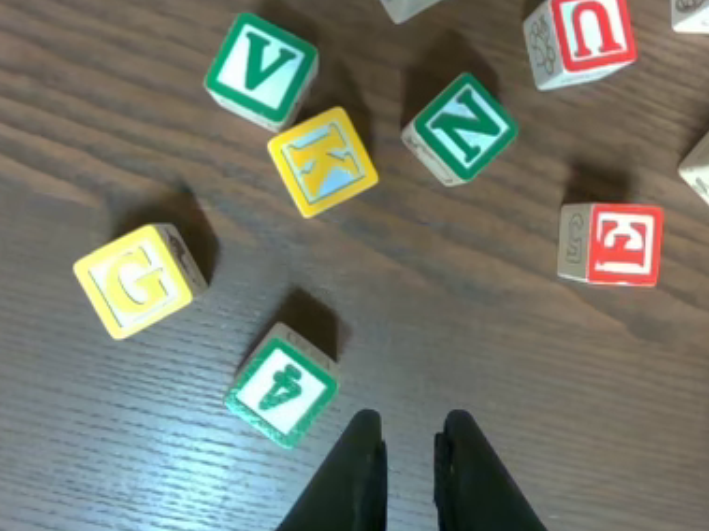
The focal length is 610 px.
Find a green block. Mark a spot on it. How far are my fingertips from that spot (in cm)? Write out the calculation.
Where the fingertips would meet: pixel (400, 445), depth ≈ 9.5 cm
Green block: pixel (262, 71), depth ≈ 20.9 cm
Forward = object depth − fingertip depth = 20.9 − 9.5 = 11.4 cm
Right of the fingertips ≈ -4.9 cm
Down from the fingertips ≈ -8.8 cm
Total distance = √(forward² + right² + down²) = √(11.4² + (-4.9)² + (-8.8)²) = 15.2 cm
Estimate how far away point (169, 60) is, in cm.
23.4
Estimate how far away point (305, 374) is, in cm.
21.3
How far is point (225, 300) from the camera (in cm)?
23.8
